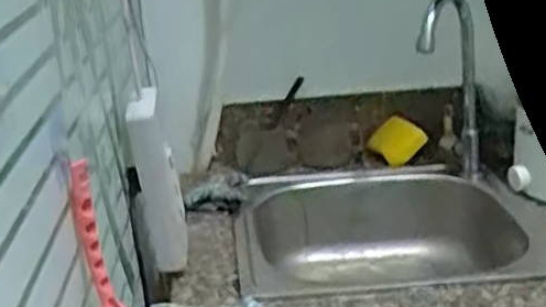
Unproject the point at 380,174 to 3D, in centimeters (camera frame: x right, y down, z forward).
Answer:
(16.7, 3.3, 122.9)

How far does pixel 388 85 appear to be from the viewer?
135.8 centimetres

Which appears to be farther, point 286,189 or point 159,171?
point 286,189

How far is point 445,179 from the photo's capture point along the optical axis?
1.218 meters

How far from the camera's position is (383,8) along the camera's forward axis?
4.211ft

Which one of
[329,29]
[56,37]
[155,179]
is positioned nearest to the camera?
[56,37]

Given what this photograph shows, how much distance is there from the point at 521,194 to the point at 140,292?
0.560m

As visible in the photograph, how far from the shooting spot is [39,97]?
1.757 feet

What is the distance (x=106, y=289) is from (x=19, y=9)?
0.236 metres

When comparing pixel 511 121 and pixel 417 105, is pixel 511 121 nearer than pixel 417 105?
Yes

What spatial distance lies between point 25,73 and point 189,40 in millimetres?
839

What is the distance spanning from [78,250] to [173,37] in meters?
0.753

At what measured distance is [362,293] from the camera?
0.895 meters

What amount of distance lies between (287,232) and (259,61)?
0.938ft

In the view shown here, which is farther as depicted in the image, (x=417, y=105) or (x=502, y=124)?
(x=417, y=105)

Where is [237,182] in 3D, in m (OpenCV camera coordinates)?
(-0.056, 0.044, 1.209)

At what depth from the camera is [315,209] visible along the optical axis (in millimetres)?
1228

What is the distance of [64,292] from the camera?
0.557m

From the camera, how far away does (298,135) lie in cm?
131.4

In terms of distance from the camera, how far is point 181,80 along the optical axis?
137.6 cm

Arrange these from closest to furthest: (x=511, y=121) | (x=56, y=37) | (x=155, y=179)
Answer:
(x=56, y=37) → (x=155, y=179) → (x=511, y=121)

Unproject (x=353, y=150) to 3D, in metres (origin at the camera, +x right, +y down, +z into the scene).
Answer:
(0.134, -0.005, 1.311)

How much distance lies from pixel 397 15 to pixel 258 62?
0.238 m
